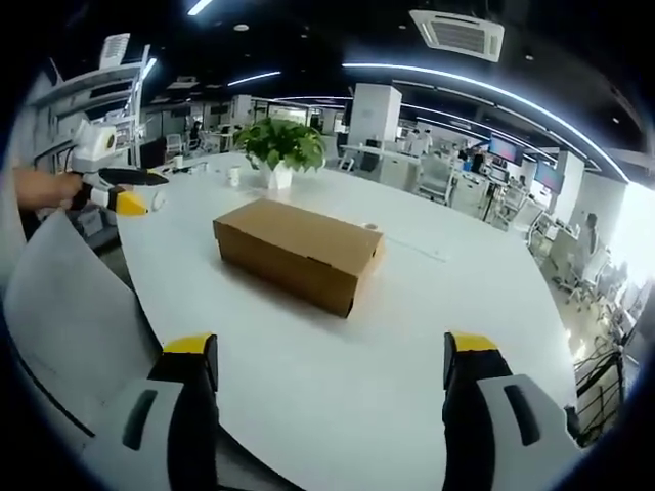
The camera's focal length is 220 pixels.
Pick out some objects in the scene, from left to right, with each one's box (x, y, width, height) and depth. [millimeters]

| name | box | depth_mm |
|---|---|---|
| white office chair | [166, 134, 17, 24] | 4107 |
| brown cardboard box | [213, 199, 171, 118] | 307 |
| white cup | [228, 167, 13, 20] | 827 |
| green potted plant | [235, 118, 89, 71] | 733 |
| white office chair | [321, 135, 20, 35] | 3272 |
| white office chair | [419, 155, 33, 51] | 2769 |

